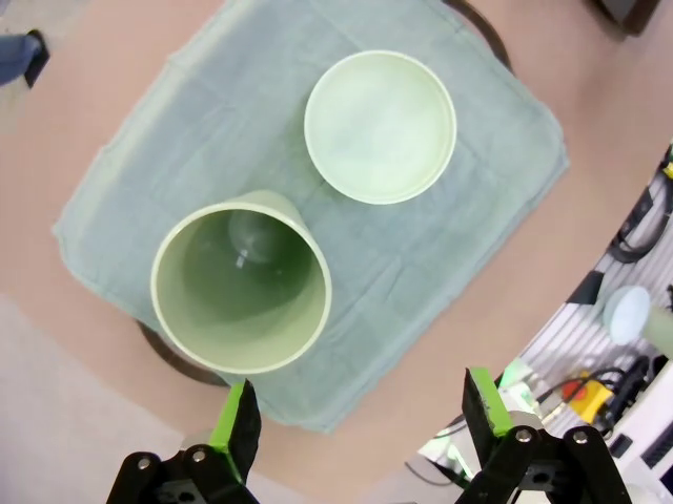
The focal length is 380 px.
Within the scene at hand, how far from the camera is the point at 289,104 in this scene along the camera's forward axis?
301mm

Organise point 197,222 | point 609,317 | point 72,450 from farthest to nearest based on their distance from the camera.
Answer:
point 72,450, point 609,317, point 197,222

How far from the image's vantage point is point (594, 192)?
0.363 m

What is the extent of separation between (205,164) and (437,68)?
21.8 cm

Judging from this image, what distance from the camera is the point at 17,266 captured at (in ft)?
1.015

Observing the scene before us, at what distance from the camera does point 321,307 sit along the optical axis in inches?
7.29

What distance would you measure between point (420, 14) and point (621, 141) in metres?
0.285

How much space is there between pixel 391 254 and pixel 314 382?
14.8 cm

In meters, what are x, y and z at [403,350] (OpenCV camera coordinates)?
(0.069, 0.096, 0.386)

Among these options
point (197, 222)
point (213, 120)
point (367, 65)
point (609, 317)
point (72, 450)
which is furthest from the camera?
point (72, 450)

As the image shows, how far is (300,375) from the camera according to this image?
1.218 ft

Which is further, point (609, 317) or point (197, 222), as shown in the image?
point (609, 317)

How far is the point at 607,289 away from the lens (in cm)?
57.6

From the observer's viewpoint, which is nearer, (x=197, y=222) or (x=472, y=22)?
(x=197, y=222)

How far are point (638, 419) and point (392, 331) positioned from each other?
0.751 meters

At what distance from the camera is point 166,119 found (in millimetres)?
280

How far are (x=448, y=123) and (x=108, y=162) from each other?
28.9cm

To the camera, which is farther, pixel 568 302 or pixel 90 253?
pixel 568 302

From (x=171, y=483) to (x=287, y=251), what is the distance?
0.251m

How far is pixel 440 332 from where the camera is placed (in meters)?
0.386

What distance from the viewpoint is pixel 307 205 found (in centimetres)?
32.7

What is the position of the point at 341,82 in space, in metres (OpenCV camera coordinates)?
(0.003, -0.129, 0.259)

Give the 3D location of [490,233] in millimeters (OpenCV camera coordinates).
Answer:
(144, -23, 338)
